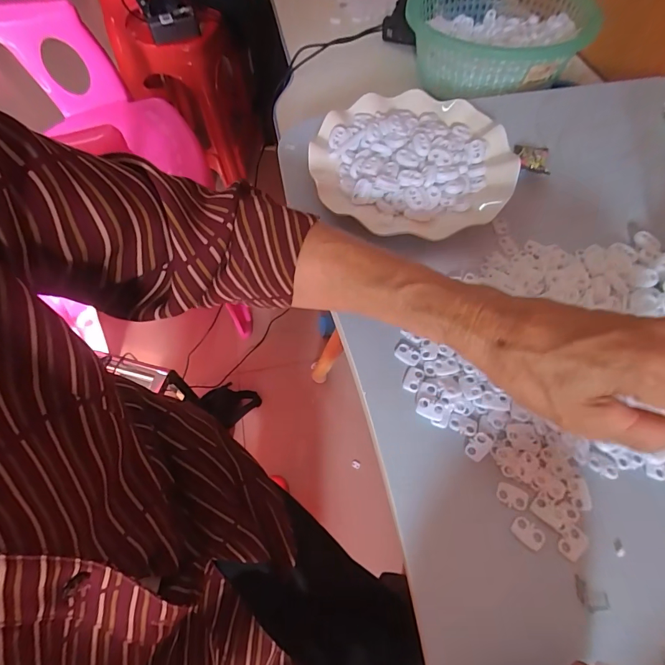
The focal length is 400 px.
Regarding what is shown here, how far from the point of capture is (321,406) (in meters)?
1.032

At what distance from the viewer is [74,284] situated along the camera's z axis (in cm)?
26.2

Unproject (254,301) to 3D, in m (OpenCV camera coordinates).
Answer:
(-0.060, -0.024, 0.306)

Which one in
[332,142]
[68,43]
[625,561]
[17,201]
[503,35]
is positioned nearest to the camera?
[17,201]

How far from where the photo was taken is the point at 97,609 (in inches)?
9.33

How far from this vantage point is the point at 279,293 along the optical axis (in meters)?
0.284

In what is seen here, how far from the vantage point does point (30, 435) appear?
0.672 ft

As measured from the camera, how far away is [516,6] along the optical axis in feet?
1.869

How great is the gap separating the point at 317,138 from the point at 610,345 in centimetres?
30.2

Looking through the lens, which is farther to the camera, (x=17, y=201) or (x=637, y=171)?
(x=637, y=171)

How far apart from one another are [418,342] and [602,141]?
312mm

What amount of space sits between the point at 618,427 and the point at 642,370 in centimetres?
3.4

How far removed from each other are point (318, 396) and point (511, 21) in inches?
32.67

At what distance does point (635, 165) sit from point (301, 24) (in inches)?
34.27

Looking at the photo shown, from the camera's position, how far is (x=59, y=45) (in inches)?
36.57

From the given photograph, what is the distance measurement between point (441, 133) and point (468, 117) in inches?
1.70

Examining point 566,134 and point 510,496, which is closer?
point 510,496

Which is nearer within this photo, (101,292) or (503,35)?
(101,292)

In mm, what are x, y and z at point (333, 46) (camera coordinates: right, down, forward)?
(2, -461, 639)

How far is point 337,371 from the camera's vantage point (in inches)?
41.00

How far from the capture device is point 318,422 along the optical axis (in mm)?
1019

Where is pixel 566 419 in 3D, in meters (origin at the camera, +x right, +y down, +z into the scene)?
(0.115, 0.043, 0.195)

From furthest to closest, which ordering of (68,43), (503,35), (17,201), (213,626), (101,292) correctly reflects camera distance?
(68,43)
(503,35)
(213,626)
(101,292)
(17,201)
